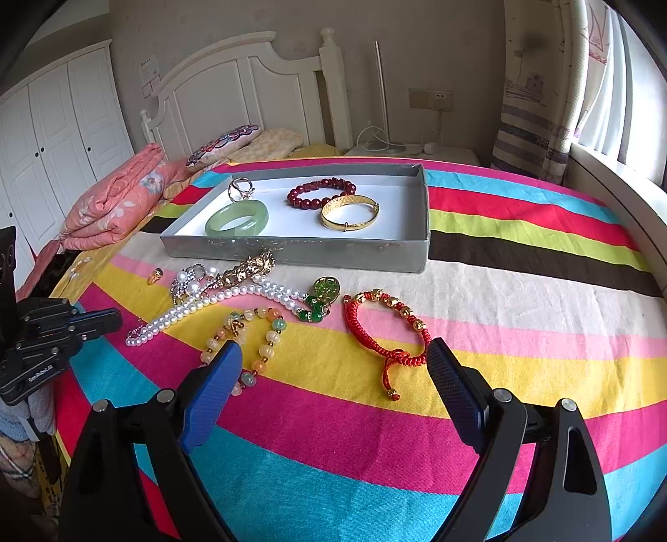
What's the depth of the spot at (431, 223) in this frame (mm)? Roughly 247 millimetres.
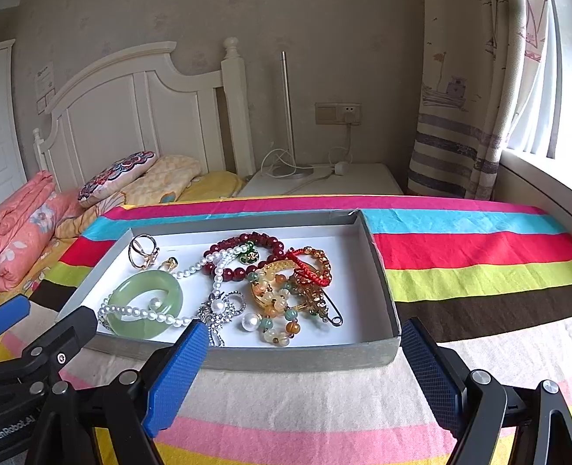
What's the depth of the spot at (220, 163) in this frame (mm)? Roughly 1085 millimetres.
